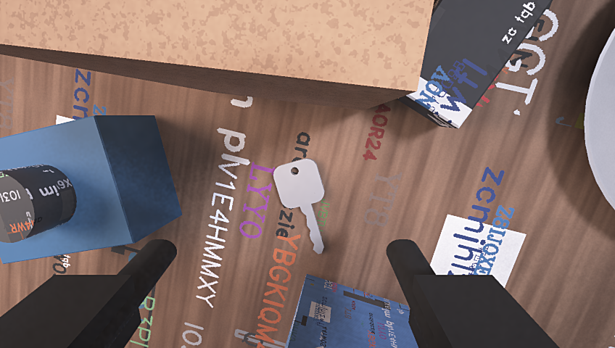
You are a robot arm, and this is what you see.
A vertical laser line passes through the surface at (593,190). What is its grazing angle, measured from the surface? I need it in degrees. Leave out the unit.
90

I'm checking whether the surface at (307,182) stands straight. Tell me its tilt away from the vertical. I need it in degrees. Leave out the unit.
90

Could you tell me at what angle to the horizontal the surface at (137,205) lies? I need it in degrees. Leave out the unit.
90

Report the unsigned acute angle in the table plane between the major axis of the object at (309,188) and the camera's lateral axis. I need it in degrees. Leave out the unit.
74

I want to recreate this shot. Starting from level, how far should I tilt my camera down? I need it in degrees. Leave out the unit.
77

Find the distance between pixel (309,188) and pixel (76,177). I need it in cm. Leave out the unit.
10.0

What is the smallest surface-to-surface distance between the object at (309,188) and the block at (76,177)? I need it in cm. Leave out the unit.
5.6

